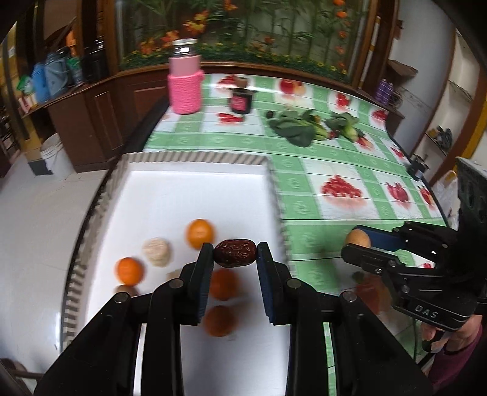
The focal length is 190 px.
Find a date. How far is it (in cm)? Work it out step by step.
Pixel: (234, 257)
Endpoints: (234, 239), (235, 267)
Apparent span = √((235 − 234)² + (267 − 239)²) = 28 px
True span ≈ 1.8 cm
Depth = focal length × true span ÷ apparent span = 190 × 1.8 ÷ 28 = 12.2 cm
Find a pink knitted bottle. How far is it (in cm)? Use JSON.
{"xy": [185, 88], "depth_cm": 35.8}
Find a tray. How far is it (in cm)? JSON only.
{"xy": [195, 189], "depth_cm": 26.3}
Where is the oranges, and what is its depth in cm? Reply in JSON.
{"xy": [199, 233], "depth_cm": 19.1}
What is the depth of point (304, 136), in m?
0.366
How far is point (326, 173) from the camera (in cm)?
31.8
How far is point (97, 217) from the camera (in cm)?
18.5
